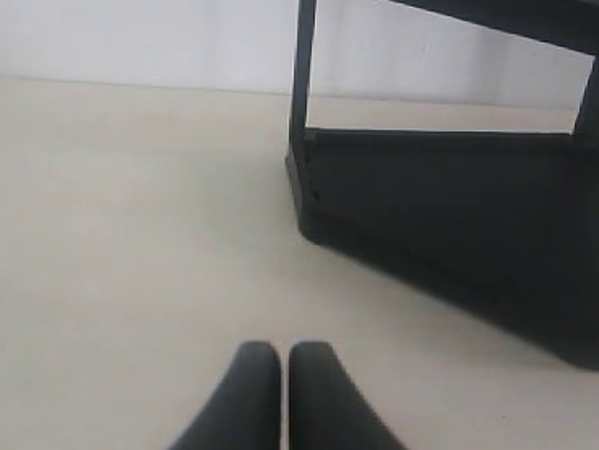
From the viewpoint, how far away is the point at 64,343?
16.04 inches

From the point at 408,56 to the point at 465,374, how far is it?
344 mm

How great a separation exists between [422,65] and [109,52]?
0.860ft

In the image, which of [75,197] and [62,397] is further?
[75,197]

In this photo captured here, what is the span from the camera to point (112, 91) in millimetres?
663

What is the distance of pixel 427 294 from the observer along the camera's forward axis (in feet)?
1.508

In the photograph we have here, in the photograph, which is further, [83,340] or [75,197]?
[75,197]

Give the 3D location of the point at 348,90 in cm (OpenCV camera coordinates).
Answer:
(4.2, -11.6, 68.8)

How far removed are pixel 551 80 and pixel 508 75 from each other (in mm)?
36

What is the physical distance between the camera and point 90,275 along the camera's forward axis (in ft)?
1.493

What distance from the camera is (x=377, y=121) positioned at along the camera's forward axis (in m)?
0.656

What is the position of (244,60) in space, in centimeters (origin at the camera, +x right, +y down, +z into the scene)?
(-4.6, -13.8, 66.9)

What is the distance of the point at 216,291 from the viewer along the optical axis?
45.0cm

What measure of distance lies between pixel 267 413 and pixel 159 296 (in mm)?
360

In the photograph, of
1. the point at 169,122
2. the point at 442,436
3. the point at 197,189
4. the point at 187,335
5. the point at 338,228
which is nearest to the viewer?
the point at 442,436

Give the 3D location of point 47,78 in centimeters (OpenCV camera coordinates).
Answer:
(-21.1, -12.3, 67.1)

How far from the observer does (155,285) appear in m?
0.452

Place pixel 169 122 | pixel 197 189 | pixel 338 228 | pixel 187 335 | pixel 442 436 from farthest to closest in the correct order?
pixel 169 122 > pixel 197 189 > pixel 338 228 > pixel 187 335 > pixel 442 436

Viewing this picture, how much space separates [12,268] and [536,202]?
332 millimetres

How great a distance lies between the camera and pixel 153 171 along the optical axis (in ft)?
1.835

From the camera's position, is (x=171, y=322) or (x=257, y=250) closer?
(x=171, y=322)

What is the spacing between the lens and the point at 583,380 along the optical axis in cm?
40.7

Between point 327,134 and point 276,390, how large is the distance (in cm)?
50.3
